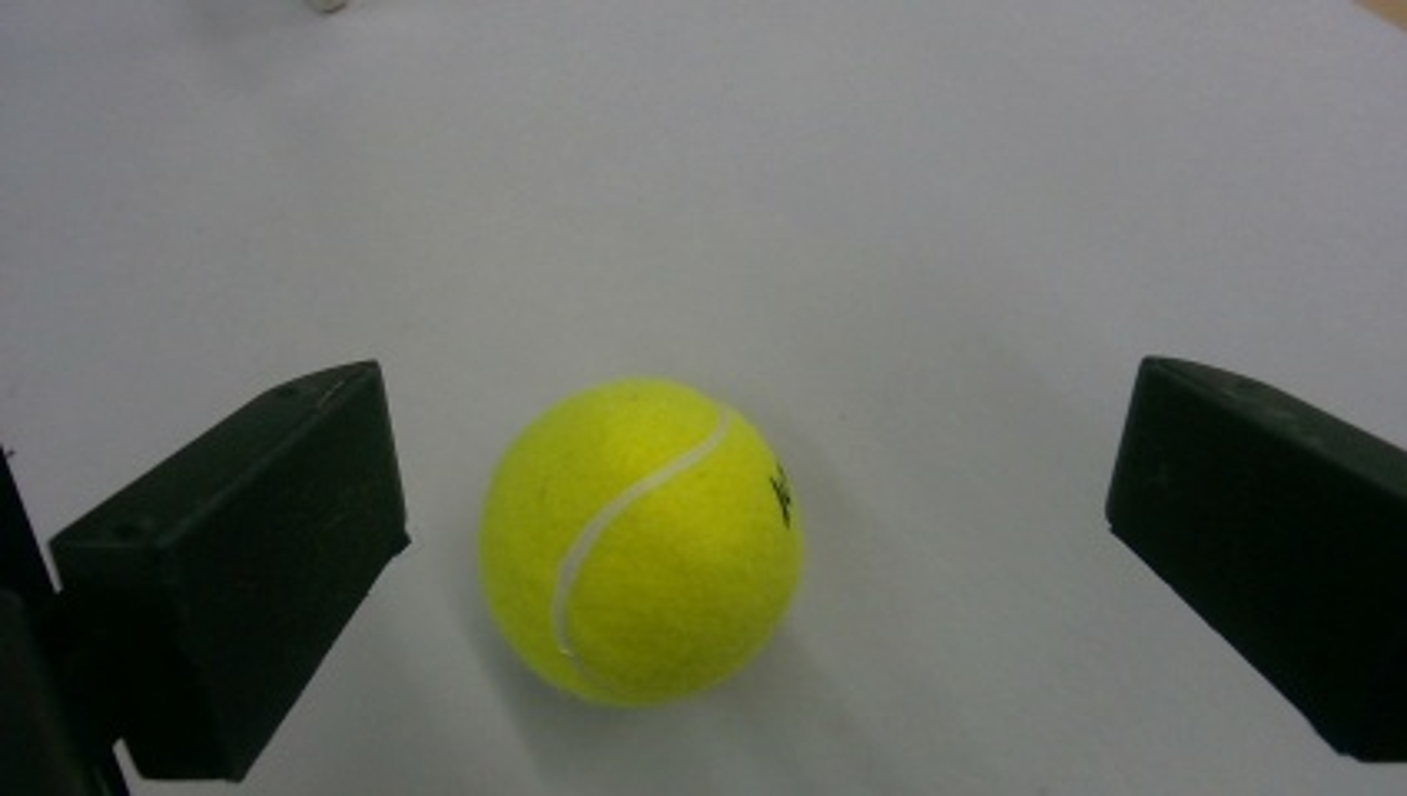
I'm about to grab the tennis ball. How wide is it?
~60 millimeters
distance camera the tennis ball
~123 millimeters
